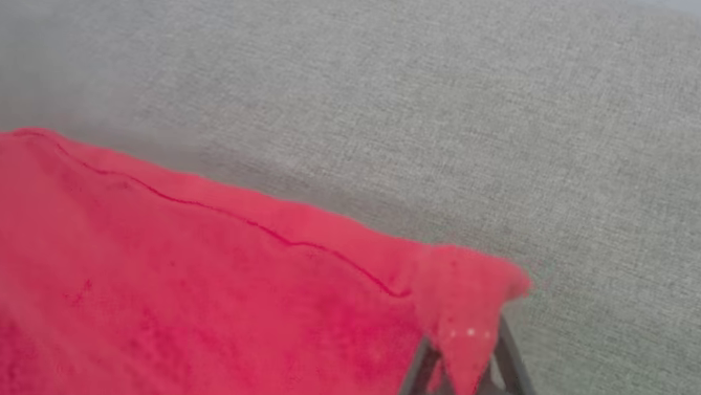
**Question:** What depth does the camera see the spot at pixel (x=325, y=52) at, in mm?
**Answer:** approx. 280mm

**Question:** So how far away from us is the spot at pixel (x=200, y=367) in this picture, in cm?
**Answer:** approx. 20.5cm

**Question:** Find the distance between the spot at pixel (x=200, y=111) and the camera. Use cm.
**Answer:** approx. 27.8cm

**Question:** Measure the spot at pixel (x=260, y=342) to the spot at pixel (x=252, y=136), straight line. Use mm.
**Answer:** approx. 103mm

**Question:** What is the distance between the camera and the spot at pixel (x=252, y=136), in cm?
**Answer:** approx. 26.2cm

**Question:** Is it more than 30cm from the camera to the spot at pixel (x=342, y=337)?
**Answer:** no

